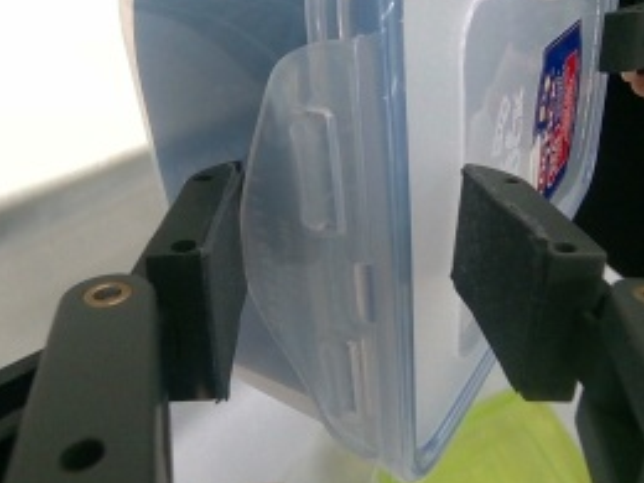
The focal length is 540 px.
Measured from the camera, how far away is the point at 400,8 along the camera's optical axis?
0.10 meters

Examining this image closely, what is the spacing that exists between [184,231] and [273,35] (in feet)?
0.15

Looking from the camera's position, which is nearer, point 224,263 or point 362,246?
point 224,263

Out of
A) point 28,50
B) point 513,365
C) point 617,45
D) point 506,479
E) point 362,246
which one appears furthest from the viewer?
point 28,50

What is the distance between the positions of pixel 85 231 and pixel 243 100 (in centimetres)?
26.7

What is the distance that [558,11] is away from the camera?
0.615 ft

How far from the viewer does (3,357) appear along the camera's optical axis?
0.28 m

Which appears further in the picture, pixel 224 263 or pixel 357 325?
pixel 357 325

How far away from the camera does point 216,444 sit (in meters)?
0.31

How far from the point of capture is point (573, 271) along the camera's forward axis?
0.257 ft

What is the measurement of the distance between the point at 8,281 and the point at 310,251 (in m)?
0.26

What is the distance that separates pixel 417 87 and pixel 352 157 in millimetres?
19

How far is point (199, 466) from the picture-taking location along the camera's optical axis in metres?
0.30

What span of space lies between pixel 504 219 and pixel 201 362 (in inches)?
2.18

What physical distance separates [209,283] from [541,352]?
5.2 cm

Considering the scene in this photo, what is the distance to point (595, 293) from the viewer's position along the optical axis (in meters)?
0.08

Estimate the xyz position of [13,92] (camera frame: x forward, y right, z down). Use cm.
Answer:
(40.2, -23.5, -11.3)

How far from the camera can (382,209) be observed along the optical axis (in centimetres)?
10.8

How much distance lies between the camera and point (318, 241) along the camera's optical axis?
4.75 inches

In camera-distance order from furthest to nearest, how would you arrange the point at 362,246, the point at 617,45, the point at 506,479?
the point at 506,479
the point at 617,45
the point at 362,246

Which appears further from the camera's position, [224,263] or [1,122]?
[1,122]

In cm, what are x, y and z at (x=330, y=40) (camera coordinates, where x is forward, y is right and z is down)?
(9.7, 0.2, -3.7)

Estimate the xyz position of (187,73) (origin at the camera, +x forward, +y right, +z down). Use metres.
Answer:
(0.130, -0.033, -0.041)
